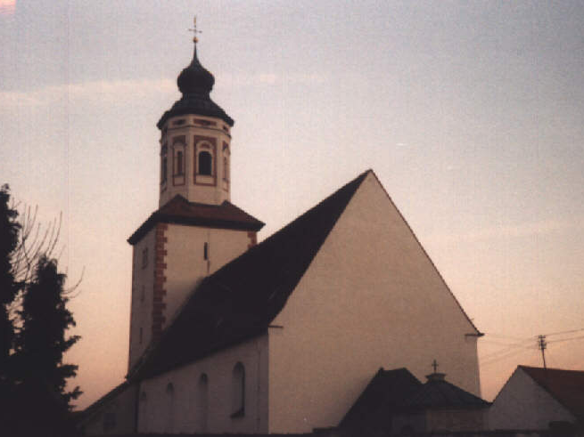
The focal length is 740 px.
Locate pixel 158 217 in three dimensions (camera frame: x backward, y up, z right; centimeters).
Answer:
(-3270, 4, -593)

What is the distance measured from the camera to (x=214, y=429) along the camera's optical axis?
23.7m

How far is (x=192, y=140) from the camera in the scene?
34933 millimetres

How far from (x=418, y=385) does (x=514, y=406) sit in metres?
22.7

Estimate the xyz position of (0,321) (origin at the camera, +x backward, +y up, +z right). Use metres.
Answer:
(-18.52, -2.60, -7.34)

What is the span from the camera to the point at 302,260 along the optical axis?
73.4 ft

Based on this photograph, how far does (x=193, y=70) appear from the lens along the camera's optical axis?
120 feet

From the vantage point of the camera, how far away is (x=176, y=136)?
35395 mm

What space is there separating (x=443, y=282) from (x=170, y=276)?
1388cm

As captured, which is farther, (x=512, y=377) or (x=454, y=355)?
(x=512, y=377)

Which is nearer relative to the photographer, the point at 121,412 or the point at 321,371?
the point at 321,371

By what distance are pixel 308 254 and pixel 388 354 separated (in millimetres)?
3732

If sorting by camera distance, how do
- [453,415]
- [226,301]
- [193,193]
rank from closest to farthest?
[453,415], [226,301], [193,193]

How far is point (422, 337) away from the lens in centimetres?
2220

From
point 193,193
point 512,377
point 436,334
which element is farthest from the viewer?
point 512,377

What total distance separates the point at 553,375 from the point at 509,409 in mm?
3002

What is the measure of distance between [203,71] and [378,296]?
19.1m

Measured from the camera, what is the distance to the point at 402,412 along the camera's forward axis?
18.7 m

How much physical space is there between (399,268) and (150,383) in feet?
41.7

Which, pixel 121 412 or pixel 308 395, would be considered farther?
pixel 121 412

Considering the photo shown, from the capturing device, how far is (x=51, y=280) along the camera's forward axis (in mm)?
27680

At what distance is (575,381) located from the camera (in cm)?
3993

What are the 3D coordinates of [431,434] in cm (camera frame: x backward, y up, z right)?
(-1545, -453, 293)
